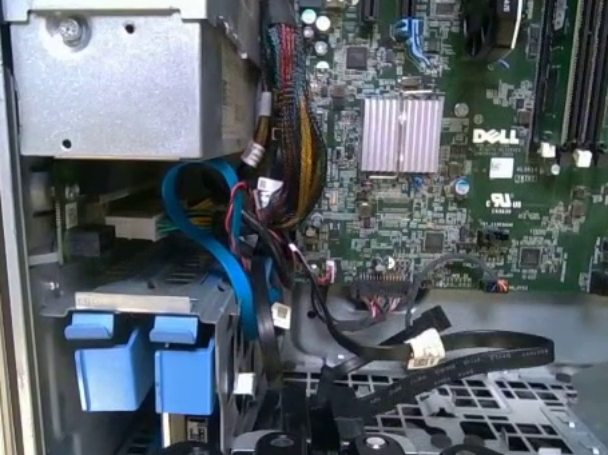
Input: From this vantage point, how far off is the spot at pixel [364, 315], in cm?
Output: 33.3cm.
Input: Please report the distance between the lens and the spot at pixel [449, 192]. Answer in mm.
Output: 316mm.
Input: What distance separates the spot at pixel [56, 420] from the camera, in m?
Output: 0.211m.
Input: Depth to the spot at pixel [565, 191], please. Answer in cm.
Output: 31.6cm.
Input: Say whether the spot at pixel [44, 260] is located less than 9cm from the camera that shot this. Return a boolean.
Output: False
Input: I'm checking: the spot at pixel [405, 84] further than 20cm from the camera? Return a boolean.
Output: True
